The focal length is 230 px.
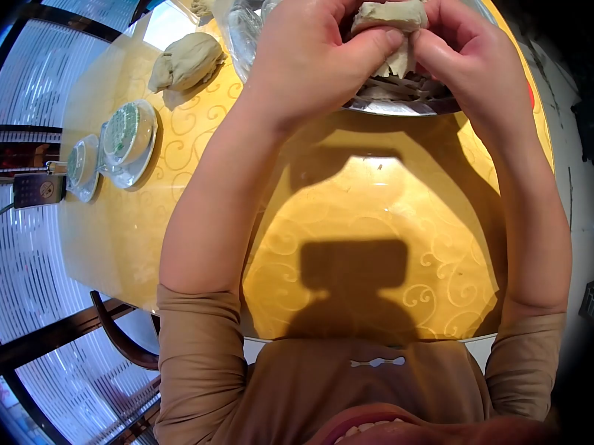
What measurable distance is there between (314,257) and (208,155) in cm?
15.7

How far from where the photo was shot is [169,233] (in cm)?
18.1

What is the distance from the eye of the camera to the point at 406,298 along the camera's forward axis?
0.227 metres

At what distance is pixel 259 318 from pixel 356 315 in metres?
0.122

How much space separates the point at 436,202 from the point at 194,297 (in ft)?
0.875

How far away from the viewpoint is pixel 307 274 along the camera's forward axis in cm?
25.2

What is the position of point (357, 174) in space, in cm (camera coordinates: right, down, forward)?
(6.3, -5.0, 22.7)

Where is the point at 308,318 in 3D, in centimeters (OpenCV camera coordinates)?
(1.5, 11.5, 25.7)

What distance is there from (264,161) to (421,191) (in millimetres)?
168

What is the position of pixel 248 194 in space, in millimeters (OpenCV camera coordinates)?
(-35, -20, 158)

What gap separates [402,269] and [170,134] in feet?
1.156

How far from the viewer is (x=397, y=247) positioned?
225 millimetres

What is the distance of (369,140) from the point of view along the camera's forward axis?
22.0 centimetres

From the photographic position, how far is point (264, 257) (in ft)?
0.862

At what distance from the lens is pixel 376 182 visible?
223 mm

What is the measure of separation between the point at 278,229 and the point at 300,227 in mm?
27

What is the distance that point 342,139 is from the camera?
0.226 m

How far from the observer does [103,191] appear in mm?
335
